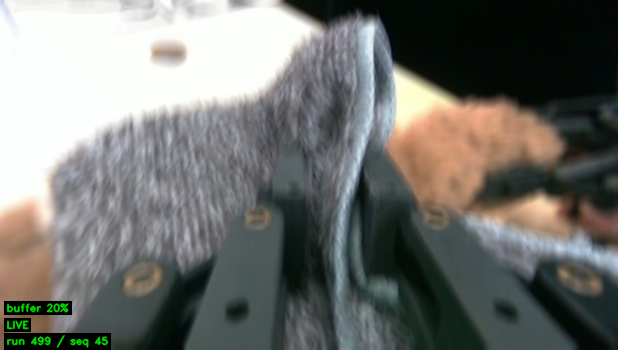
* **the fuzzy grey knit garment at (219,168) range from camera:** 121 mm.
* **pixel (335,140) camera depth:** 102 mm.
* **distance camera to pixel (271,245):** 67 mm.
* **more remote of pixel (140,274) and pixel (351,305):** Pixel (351,305).
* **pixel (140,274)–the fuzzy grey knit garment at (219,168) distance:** 64 mm.
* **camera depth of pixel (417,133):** 186 mm.
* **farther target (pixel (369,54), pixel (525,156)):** Pixel (525,156).
